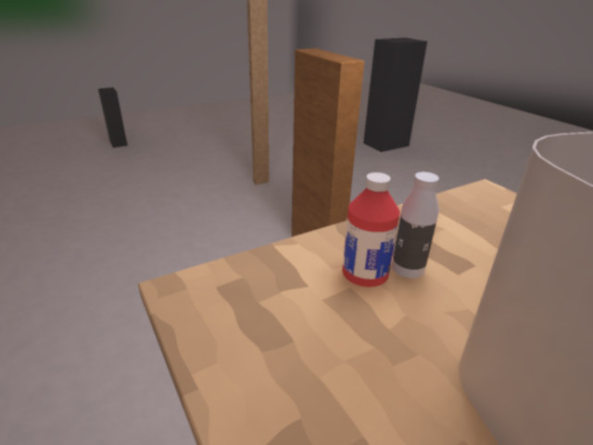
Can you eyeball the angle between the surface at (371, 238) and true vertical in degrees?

0

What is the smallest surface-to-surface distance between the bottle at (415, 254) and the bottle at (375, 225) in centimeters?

0.9

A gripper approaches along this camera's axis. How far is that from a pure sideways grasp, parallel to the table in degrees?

31

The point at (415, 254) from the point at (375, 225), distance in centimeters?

9.3

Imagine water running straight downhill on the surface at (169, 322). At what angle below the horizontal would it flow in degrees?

0

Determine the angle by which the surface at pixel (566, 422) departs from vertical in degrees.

0

